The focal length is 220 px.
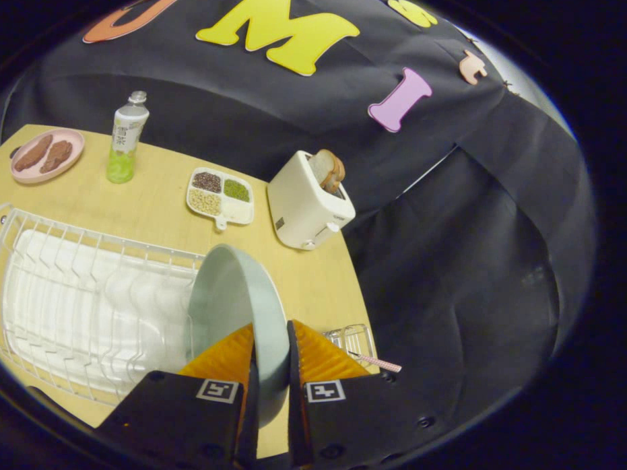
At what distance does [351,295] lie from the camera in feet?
2.063

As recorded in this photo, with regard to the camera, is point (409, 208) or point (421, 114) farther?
point (409, 208)

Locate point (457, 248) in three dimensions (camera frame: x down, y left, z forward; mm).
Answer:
(56, -590, 730)

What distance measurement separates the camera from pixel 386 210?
1.012 meters

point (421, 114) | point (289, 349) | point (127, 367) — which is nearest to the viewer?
point (289, 349)

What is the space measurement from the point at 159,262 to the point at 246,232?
23.8cm

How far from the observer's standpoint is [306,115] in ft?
1.822

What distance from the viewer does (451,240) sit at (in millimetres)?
756

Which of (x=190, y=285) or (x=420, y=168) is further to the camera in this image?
(x=420, y=168)

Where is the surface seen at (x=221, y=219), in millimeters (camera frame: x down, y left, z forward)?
(-42, 208, 462)

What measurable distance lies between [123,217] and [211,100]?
15.99 inches

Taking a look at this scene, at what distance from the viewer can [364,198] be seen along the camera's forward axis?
955 mm

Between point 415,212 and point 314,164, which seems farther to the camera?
point 415,212

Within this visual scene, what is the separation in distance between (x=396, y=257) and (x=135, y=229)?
94.3 cm

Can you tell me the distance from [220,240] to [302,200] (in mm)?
211

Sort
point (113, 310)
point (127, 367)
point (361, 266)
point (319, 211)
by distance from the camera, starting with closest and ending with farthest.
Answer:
point (127, 367) → point (113, 310) → point (319, 211) → point (361, 266)

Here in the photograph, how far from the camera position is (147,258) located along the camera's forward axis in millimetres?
287

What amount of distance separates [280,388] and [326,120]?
0.713m

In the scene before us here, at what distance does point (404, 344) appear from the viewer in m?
0.755

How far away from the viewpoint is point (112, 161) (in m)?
0.261

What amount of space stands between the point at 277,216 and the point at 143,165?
0.399 m

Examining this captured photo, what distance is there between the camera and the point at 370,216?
1069 millimetres

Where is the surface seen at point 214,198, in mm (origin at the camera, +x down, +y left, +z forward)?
(-105, 239, 485)
